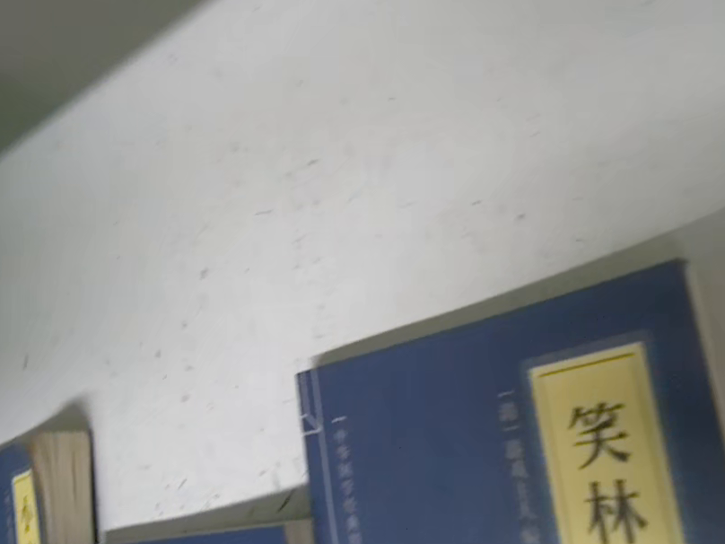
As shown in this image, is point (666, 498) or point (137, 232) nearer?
point (666, 498)

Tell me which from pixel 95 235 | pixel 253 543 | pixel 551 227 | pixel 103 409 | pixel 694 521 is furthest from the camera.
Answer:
pixel 95 235

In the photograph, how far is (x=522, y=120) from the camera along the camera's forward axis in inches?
7.31

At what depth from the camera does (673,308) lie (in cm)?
13.2

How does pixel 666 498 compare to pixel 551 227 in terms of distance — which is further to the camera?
pixel 551 227

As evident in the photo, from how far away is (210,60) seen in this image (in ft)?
0.906

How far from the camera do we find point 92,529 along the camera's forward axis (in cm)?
27.8

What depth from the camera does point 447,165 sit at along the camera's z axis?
199 mm

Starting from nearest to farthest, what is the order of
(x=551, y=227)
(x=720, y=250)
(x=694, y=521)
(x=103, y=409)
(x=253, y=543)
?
1. (x=694, y=521)
2. (x=720, y=250)
3. (x=551, y=227)
4. (x=253, y=543)
5. (x=103, y=409)

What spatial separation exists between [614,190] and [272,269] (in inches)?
5.03

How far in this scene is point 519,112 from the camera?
187 millimetres

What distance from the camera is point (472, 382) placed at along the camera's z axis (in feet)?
0.550

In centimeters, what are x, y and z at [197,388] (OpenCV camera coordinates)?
(-6.6, 4.6, 25.2)

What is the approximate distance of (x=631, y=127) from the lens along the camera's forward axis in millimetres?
166

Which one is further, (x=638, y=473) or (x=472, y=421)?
(x=472, y=421)

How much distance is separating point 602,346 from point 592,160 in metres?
0.055

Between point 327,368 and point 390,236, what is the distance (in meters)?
0.047

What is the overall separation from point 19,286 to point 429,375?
0.859 ft

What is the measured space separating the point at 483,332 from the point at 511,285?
0.020 metres

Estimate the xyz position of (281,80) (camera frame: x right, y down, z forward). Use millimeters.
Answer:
(-29, -67, 249)

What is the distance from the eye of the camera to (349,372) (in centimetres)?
19.6

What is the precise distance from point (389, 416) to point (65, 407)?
195 mm

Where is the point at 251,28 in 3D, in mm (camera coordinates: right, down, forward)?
(-42, -90, 264)
